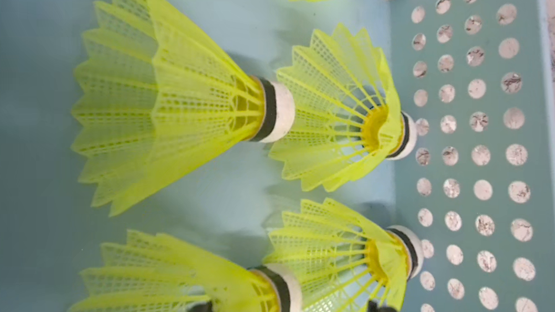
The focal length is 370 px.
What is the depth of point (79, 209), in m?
0.130
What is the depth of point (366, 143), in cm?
16.3
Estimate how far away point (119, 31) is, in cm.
14.0
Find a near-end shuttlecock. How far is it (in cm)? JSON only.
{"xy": [352, 129], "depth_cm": 16.3}
